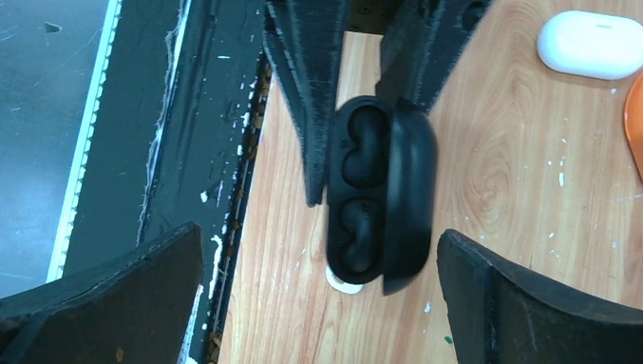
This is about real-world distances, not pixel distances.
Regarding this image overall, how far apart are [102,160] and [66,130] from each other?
0.127 ft

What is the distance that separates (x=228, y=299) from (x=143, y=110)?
0.503 feet

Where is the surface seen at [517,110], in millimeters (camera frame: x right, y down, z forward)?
(135, -49, 276)

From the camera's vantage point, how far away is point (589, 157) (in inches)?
10.49

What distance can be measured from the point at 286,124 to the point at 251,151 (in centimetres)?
3.3

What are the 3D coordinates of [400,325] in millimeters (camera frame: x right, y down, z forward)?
(54, 97, 274)

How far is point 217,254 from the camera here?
0.296 metres

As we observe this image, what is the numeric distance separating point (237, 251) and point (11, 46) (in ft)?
0.801

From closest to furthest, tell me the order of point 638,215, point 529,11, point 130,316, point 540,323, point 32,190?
point 540,323 → point 130,316 → point 638,215 → point 529,11 → point 32,190

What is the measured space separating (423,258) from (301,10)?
0.083 metres

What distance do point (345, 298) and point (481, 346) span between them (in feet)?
0.614

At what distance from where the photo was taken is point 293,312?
0.931 ft

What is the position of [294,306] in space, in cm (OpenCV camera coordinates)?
(-1.8, 8.7, 28.4)

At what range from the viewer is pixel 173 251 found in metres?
0.122

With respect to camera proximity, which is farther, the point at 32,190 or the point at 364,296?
the point at 32,190

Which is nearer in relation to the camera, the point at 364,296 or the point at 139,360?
the point at 139,360

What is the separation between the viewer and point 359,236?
0.445ft

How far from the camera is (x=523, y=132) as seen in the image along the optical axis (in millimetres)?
274

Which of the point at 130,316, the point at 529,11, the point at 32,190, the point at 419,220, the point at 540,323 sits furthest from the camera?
the point at 32,190

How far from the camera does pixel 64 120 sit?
31.7 centimetres

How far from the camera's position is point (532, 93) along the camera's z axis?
0.902 feet

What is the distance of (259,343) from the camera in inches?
11.23

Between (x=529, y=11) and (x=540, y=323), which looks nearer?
(x=540, y=323)
